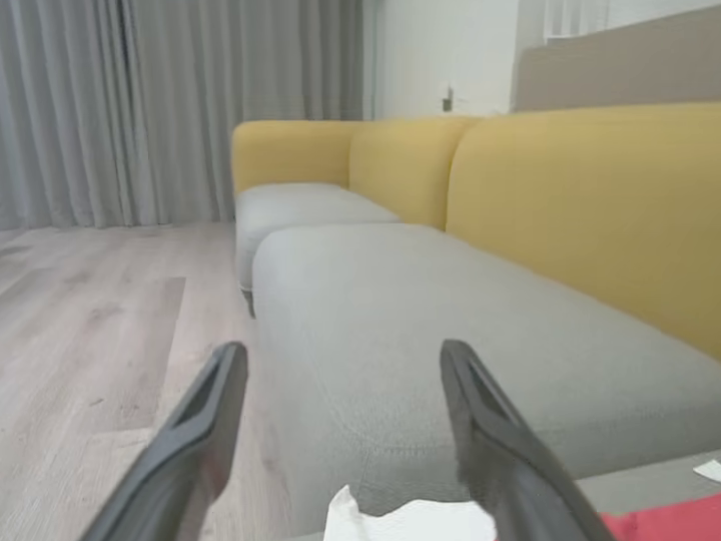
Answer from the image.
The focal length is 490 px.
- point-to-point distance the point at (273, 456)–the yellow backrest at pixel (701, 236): 83 cm
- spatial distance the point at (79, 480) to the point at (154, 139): 275 cm
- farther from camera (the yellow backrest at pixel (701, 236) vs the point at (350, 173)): the point at (350, 173)
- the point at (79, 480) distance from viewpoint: 85 cm
